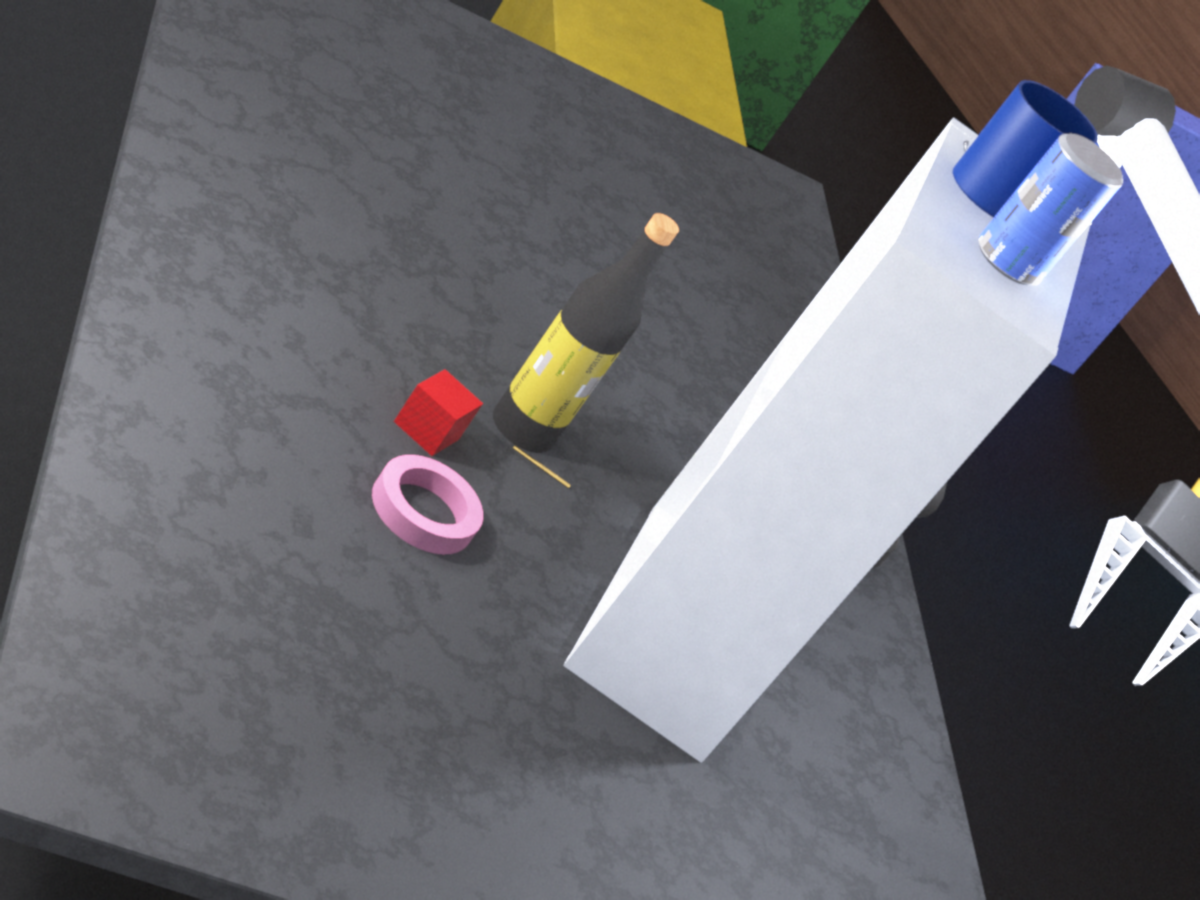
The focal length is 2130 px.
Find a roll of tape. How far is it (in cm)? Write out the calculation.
Location: (415, 522)
Opposite edges: (381, 473), (473, 535)
Size in pixels = sqrt((473 - 381)^2 + (535 - 473)^2) = 111 px
Physical size: about 10.9 cm
Depth = focal length * physical size / size in pixels = 2130 * 10.9 / 111 = 209.2 cm
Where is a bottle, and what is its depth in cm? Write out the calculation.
Location: (580, 345)
Opposite edges: (562, 310), (620, 351)
Size in pixels = sqrt((620 - 562)^2 + (351 - 310)^2) = 71 px
Physical size: about 7.5 cm
Depth = focal length * physical size / size in pixels = 2130 * 7.5 / 71 = 225.0 cm
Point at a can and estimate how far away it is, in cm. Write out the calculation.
Location: (1050, 209)
Opposite edges: (998, 271), (1100, 148)
Size in pixels = sqrt((1100 - 998)^2 + (271 - 148)^2) = 160 px
Physical size: about 13.3 cm
Depth = focal length * physical size / size in pixels = 2130 * 13.3 / 160 = 177.1 cm
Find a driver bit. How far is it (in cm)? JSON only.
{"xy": [541, 466], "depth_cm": 227.7}
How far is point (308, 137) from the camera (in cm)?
251.3
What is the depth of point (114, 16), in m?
3.785
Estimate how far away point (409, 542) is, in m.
2.072
